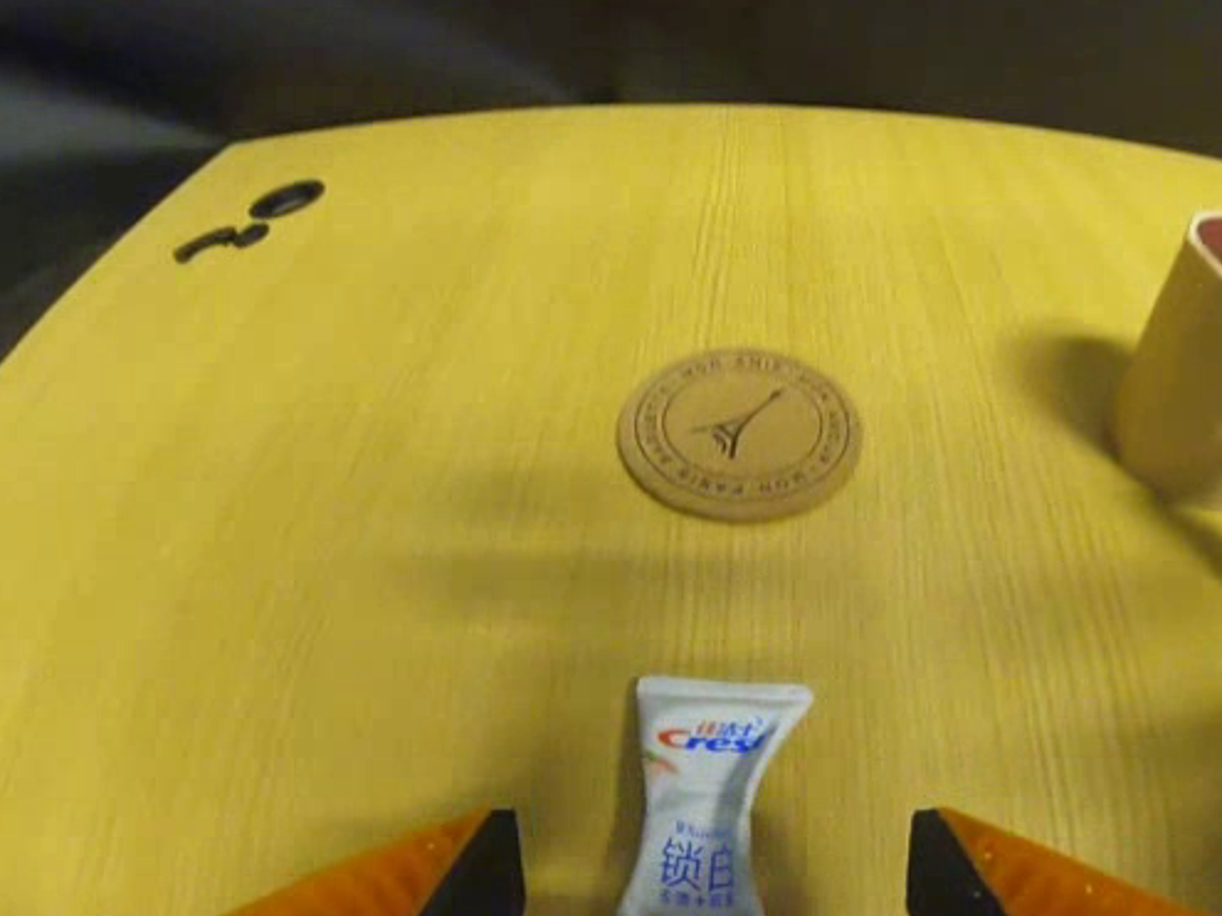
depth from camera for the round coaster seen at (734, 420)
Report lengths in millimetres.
Roughly 297 mm.
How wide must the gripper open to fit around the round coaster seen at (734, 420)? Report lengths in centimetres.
Roughly 9.0 cm.
